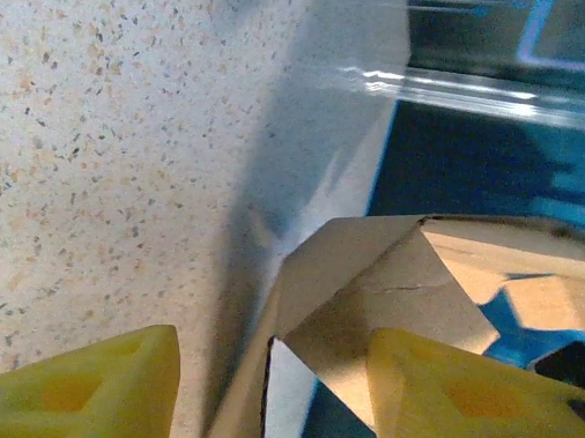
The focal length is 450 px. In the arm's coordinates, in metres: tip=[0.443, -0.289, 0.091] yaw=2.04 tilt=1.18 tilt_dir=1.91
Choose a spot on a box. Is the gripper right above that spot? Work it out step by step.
Box: at (383, 291)
Spot straight below the gripper: (6, 253)
Gap right in the picture ≈ 0.039 m
Gap up in the picture ≈ -0.013 m
Picture right, in the arm's axes = (cos(yaw), sin(yaw)) = (cos(2.04), sin(2.04)) = (-0.452, 0.892)
Picture up, in the arm's axes = (-sin(yaw), cos(yaw)) = (-0.892, -0.452)
Move = gap right × picture right + gap up × picture up = 0.039 × (-0.452, 0.892) + (-0.013) × (-0.892, -0.452) = (-0.006, 0.041) m
Target = tip + move = (0.443, -0.289) + (-0.006, 0.041) = (0.437, -0.248) m
Length of the move = √((-0.006)² + 0.041²) = 0.041 m
Lined up (within 0.02 m)? 0.041 ≥ 0.02, so no
